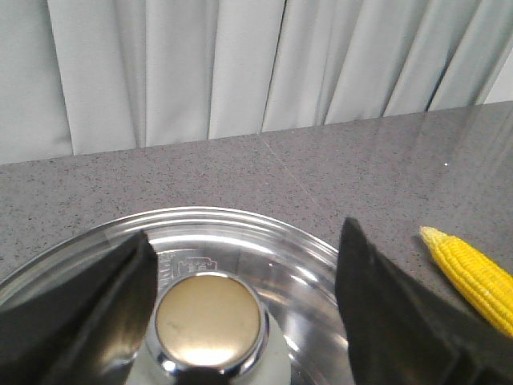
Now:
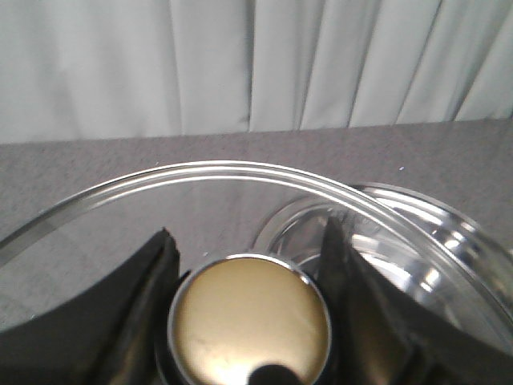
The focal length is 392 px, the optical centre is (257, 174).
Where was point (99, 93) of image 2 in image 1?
out of view
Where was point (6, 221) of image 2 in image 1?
out of view
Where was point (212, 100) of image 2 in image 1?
[2, 114]
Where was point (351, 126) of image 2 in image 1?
[210, 137]
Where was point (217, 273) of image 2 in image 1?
moved
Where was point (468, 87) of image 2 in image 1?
[333, 87]
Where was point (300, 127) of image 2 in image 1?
[144, 143]
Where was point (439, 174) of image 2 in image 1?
[309, 185]
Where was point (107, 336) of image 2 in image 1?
on the gripper
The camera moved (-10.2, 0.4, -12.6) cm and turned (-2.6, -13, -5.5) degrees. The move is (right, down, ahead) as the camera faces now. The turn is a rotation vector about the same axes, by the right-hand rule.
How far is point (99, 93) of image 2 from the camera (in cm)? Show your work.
In image 1: out of view, so can't triangulate
Estimated depth ≈ 59.8 cm
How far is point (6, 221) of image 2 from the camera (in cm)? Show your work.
In image 1: out of view, so can't triangulate
Estimated depth ≈ 50.3 cm
